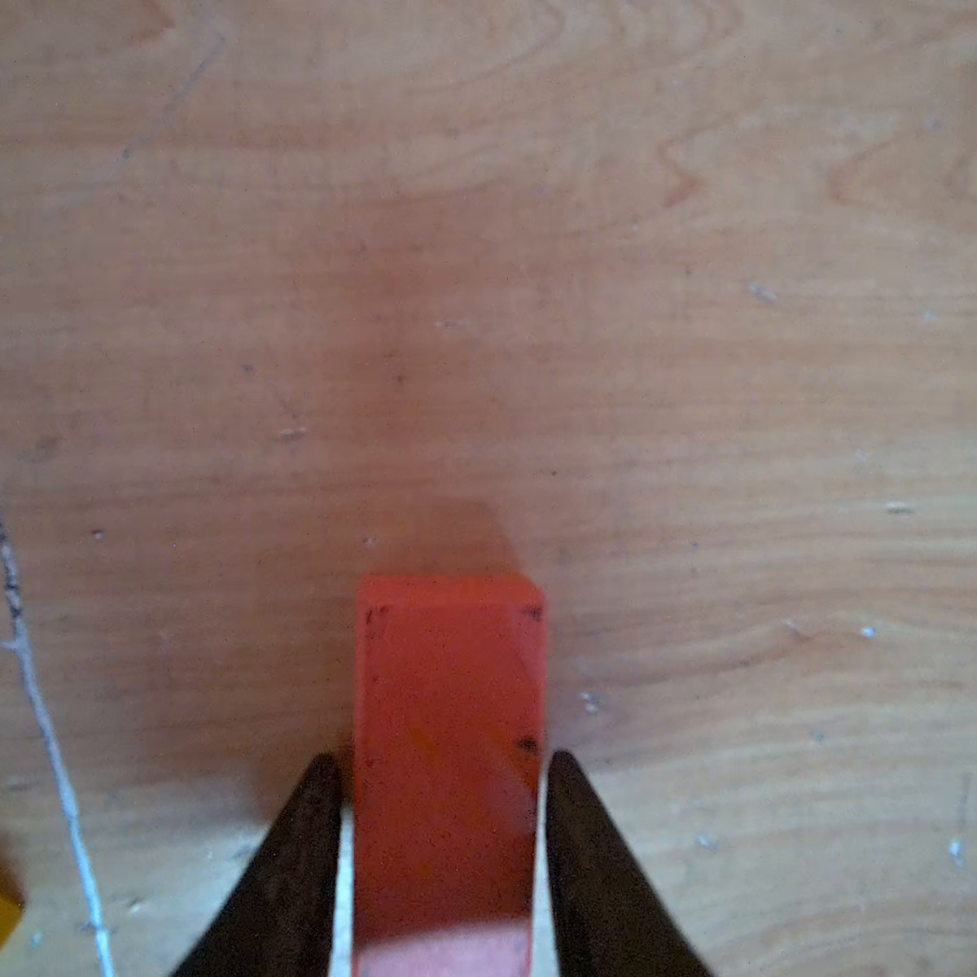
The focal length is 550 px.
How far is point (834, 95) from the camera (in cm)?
9.8
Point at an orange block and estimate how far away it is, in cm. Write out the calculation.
Location: (452, 636)
Endpoints: (354, 774), (539, 777)
Span in the image = √((539 − 354)² + (777 − 774)²) = 185 px
True span ≈ 2.7 cm
Depth = focal length × true span / span in the image = 550 × 2.7 / 185 = 8.0 cm
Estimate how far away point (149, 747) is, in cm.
9.2
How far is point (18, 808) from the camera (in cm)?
9.0
